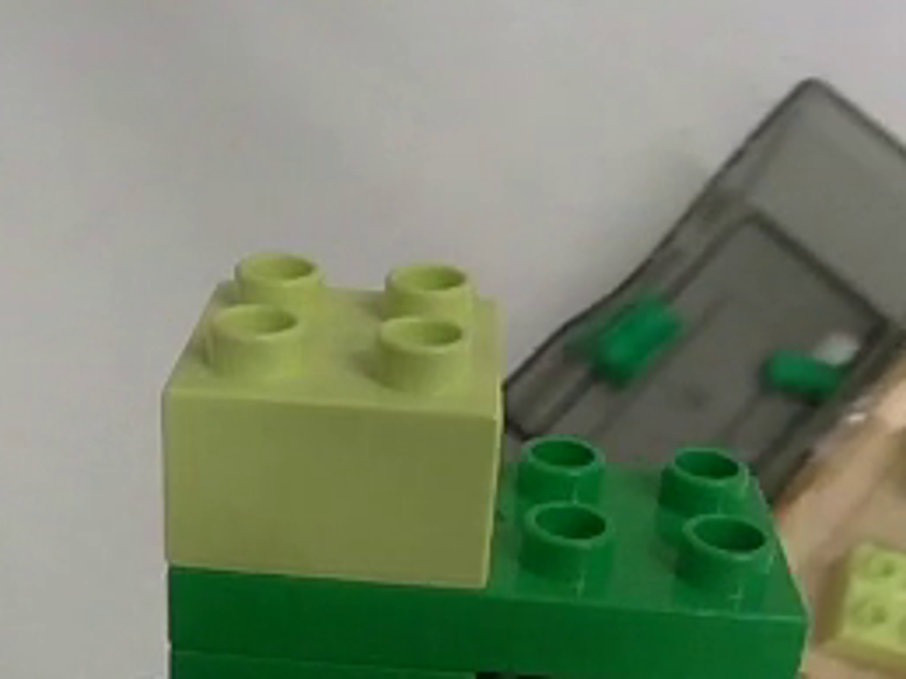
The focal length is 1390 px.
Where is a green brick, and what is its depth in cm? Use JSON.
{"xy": [334, 414], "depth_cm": 12.9}
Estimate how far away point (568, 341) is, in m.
0.47
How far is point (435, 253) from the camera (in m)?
0.47
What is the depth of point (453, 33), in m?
0.50
